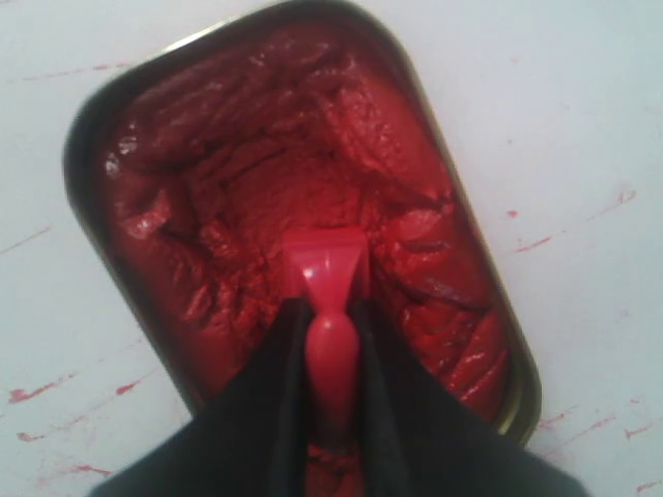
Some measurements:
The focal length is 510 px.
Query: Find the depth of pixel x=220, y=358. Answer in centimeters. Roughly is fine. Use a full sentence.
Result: Pixel x=220, y=358 has a depth from the camera of 13 cm.
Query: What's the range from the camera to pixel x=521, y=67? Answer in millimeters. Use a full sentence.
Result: The estimated depth of pixel x=521, y=67 from the camera is 138 mm.
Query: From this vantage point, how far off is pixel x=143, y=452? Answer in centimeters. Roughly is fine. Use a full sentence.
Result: The range from the camera to pixel x=143, y=452 is 14 cm.
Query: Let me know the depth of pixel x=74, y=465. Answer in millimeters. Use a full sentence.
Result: The camera is separated from pixel x=74, y=465 by 141 mm.
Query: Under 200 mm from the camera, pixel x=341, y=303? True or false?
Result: true
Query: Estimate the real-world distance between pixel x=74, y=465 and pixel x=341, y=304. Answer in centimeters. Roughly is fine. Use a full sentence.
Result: Measured in 3D, the distance from pixel x=74, y=465 to pixel x=341, y=304 is 9 cm.
